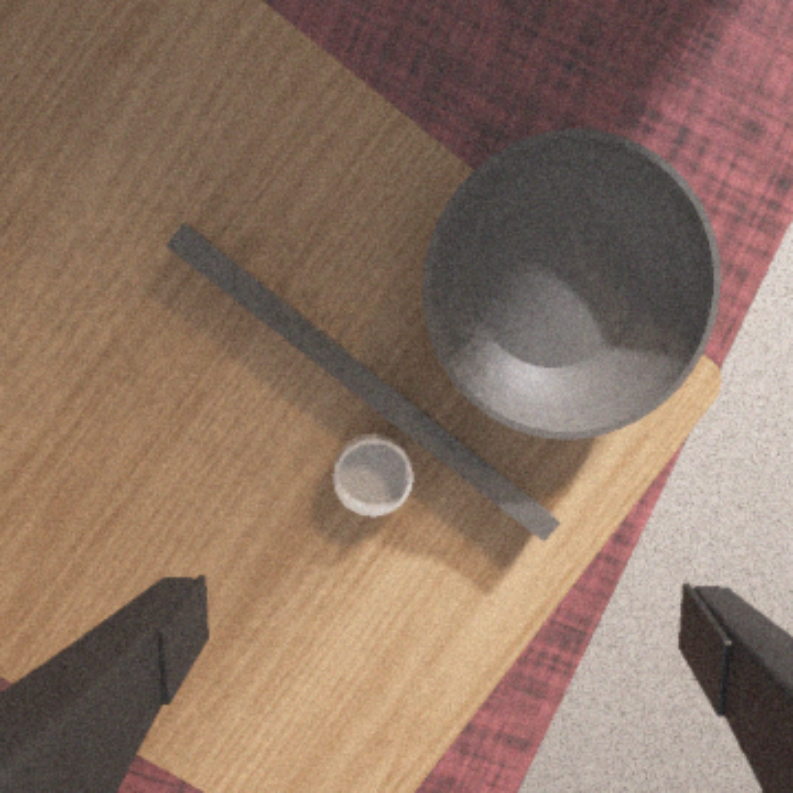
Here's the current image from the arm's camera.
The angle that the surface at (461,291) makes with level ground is 39°.
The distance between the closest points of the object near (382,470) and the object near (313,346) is 0.7 centimeters.
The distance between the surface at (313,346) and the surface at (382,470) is 6.7 centimeters.
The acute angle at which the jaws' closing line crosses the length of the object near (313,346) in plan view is 39°.
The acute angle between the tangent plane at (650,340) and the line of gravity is 47°.
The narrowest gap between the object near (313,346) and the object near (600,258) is 2.2 centimeters.
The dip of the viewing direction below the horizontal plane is 80°.
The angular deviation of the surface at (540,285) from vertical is 90°.
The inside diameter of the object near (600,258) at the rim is 12.0 centimeters.
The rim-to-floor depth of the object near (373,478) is 1.2 centimeters.
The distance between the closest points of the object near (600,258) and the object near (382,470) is 4.0 centimeters.
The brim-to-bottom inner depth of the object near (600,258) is 2.8 centimeters.
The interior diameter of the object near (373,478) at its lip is 3.1 centimeters.
